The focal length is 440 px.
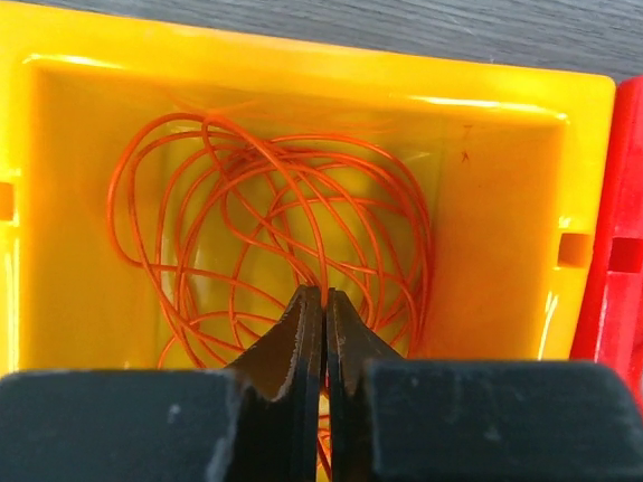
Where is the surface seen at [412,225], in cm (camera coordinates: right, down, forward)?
(3.3, -0.6, 15.9)

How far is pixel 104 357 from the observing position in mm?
118

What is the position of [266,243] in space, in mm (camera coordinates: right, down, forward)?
(-20, 1, 160)

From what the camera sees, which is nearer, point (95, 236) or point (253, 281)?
point (95, 236)

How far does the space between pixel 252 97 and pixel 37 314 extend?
6.0 cm

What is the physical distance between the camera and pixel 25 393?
33 millimetres

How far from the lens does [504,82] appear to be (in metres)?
0.082

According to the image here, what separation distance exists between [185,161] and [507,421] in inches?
5.55

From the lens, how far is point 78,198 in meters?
0.096

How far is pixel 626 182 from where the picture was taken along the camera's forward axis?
0.084m

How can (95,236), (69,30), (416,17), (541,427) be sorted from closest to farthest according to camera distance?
(541,427)
(69,30)
(95,236)
(416,17)

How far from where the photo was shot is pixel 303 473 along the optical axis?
65 millimetres

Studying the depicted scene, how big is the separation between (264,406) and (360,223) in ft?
0.402

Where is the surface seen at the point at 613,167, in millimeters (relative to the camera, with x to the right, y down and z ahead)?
(58, -15, 85)

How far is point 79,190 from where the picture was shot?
0.314 feet

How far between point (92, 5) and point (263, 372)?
0.474 ft

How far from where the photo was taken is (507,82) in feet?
0.270

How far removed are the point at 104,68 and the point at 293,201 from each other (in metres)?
0.085

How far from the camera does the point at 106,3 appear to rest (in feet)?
0.496

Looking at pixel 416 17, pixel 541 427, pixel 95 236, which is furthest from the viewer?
pixel 416 17

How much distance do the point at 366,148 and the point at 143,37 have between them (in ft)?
0.289

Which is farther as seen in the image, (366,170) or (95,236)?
(366,170)

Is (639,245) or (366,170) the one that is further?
(366,170)
